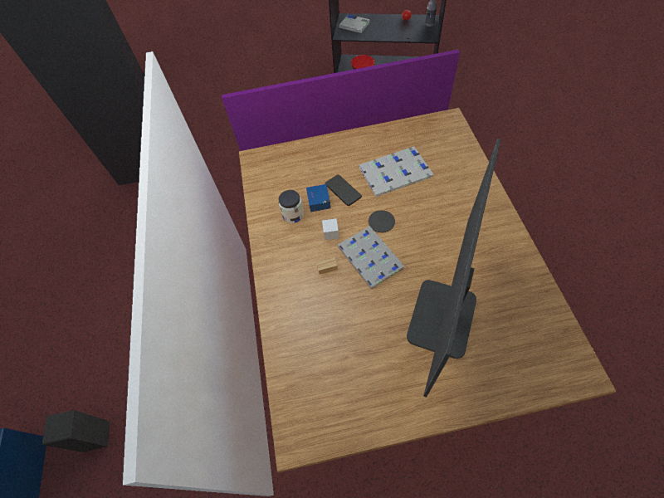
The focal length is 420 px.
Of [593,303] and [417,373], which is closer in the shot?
[417,373]

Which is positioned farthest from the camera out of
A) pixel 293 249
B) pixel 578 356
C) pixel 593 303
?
pixel 593 303

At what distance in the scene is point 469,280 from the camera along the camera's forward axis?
100.4 cm

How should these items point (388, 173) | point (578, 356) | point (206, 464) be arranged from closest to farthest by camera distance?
point (206, 464) → point (578, 356) → point (388, 173)

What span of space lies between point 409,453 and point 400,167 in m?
1.157

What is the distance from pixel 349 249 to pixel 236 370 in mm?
602

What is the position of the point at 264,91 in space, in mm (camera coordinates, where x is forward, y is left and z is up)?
(1598, 259, 603)

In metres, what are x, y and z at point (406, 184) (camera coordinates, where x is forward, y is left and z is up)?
(1.517, -0.271, 0.234)

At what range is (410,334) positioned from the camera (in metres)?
1.222

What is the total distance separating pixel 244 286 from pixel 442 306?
1056 mm

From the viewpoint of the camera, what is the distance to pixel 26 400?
1.935 m

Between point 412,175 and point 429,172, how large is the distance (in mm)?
63

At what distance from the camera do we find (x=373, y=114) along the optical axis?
5.904ft

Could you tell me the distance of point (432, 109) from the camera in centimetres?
184.4

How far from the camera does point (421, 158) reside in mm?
1569

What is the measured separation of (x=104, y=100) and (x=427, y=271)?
1839 millimetres

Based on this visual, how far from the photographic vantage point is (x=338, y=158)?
1.620m

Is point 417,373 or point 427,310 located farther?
point 427,310

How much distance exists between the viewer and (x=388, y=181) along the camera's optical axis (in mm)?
1524

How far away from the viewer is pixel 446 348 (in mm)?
748

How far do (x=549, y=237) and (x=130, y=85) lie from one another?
2.276m

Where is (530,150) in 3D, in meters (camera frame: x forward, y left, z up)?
(2.515, -1.200, 0.594)

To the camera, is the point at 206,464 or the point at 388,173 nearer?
the point at 206,464
